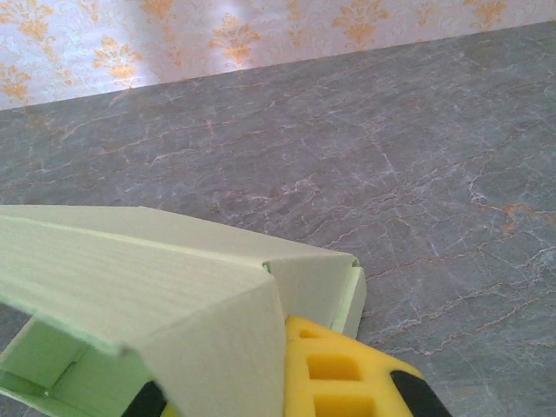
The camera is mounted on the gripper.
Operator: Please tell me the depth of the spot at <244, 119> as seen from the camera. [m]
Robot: 0.338 meters
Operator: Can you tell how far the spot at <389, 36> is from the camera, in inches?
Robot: 15.4 inches
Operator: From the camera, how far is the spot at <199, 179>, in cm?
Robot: 28.6 centimeters
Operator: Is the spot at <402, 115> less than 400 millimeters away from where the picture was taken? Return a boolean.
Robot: true
